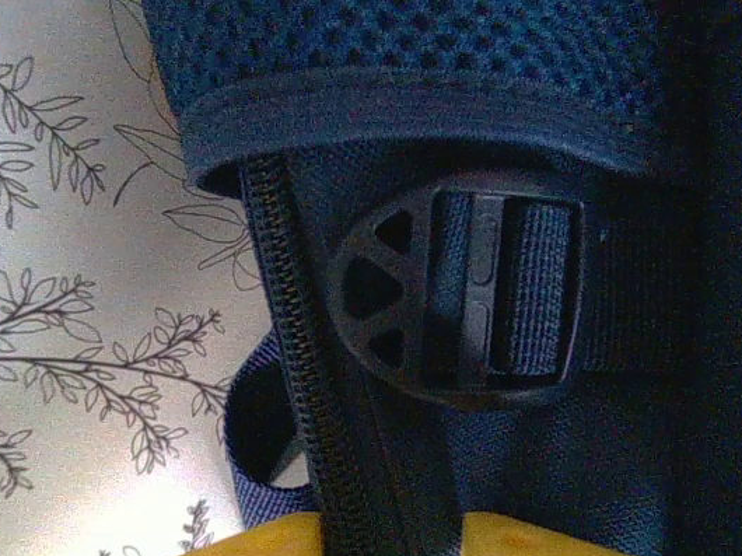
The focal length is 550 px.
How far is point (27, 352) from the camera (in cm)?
9.2
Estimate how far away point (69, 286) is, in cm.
9.6
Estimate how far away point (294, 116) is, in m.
0.07
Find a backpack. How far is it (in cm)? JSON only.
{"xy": [539, 217], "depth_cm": 7.5}
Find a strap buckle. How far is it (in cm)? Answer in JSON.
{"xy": [380, 272], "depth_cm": 7.4}
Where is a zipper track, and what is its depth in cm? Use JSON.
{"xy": [349, 531], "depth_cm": 8.1}
